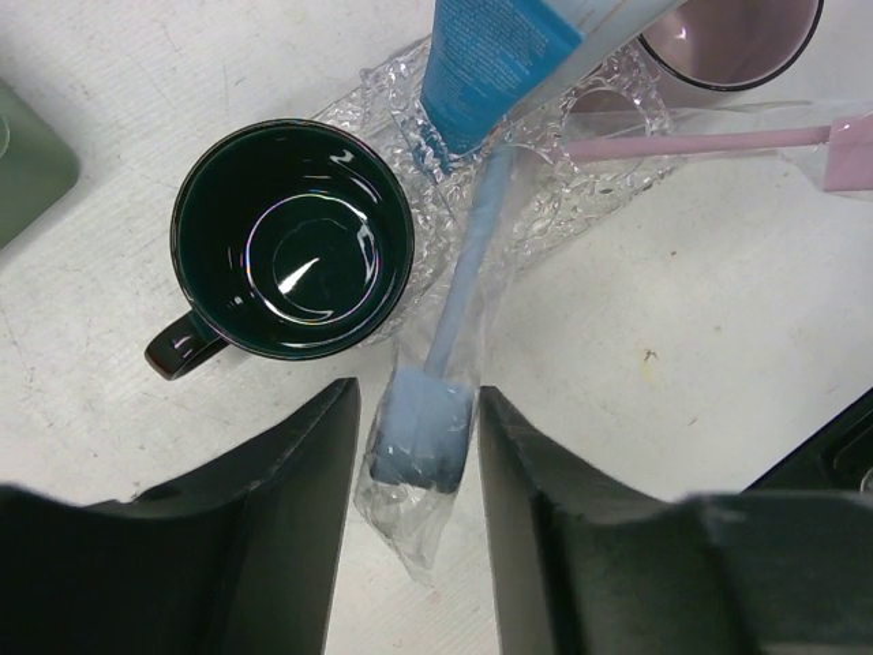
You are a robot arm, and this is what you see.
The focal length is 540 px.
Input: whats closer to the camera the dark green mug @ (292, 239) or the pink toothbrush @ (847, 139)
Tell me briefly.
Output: The pink toothbrush is closer.
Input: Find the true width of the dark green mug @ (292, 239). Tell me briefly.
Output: I'd say 8.7 centimetres.
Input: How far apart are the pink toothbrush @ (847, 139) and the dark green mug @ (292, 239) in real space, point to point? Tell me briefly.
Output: It's about 22.5 centimetres.
